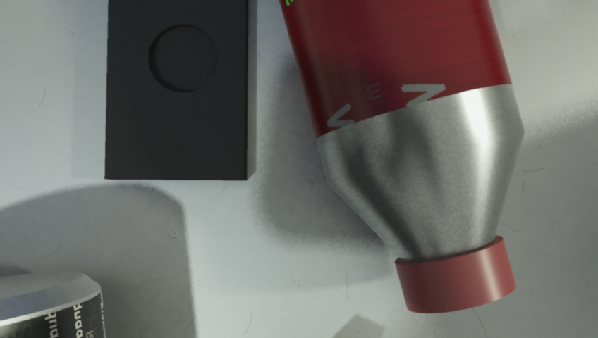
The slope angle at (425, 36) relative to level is 1°.
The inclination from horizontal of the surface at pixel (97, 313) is 86°.
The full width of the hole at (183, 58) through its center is 2.2 cm.
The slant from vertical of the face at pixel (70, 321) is 20°.
